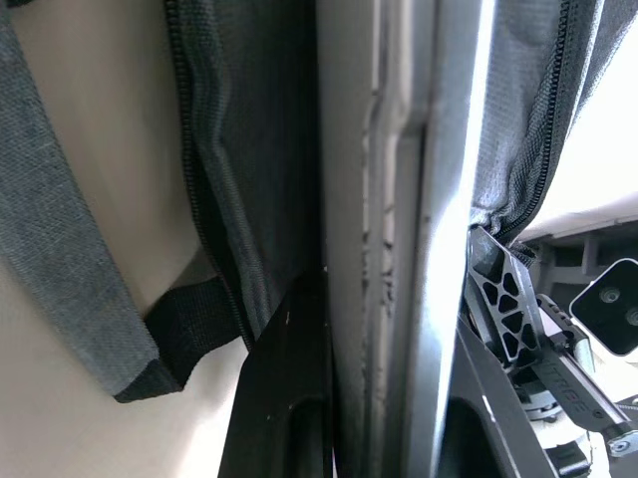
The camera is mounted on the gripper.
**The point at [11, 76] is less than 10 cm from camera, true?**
Yes

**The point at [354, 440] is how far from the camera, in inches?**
Approx. 2.3 in

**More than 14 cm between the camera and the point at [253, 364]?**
No

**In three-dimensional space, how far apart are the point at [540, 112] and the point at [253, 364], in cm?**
Approx. 12.8 cm

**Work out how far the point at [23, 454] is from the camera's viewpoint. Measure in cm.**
Approx. 8.2 cm

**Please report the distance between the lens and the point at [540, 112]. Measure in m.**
Approx. 0.133 m

